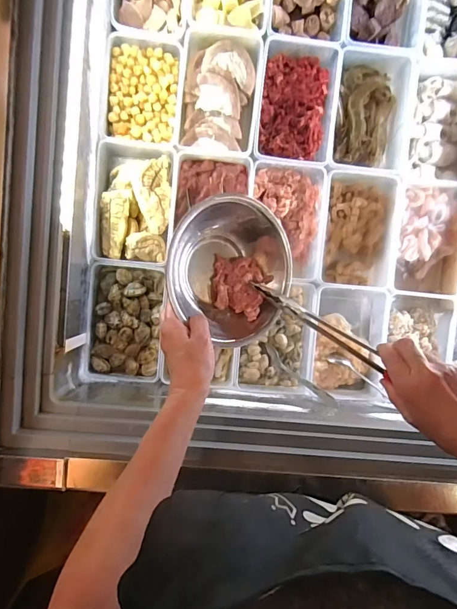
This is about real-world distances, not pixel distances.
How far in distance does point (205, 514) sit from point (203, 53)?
0.674m

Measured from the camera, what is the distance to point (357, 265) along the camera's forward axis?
70.7 centimetres

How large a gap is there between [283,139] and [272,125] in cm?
3.0

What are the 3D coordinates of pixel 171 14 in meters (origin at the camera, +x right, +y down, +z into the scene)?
(-0.094, -0.467, 0.657)

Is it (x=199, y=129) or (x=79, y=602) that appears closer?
(x=79, y=602)

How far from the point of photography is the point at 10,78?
417 mm

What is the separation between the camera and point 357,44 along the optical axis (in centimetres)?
65.8

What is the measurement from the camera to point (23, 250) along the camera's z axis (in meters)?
0.438

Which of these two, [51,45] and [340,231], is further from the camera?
[340,231]

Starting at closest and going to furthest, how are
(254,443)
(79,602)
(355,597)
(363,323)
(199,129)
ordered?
(355,597) → (79,602) → (254,443) → (199,129) → (363,323)

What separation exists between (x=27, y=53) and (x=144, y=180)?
0.223m

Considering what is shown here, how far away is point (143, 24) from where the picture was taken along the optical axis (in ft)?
2.152

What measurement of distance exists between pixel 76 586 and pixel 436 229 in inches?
27.67

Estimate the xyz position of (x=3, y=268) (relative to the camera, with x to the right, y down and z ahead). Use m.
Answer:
(-0.246, -0.039, 0.423)

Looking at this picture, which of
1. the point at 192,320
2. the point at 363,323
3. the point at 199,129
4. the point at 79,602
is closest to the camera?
the point at 79,602

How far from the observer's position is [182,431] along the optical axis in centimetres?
36.1

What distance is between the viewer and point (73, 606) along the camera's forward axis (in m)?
0.277

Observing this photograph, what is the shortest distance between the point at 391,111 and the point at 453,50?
0.446 ft

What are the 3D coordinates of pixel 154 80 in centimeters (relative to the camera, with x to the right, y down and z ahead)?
(-12.0, -35.7, 64.3)

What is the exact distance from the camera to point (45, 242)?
458 millimetres

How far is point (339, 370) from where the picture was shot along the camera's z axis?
69.1 cm

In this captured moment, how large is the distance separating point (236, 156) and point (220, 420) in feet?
1.359

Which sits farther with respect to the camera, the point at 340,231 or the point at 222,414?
the point at 340,231
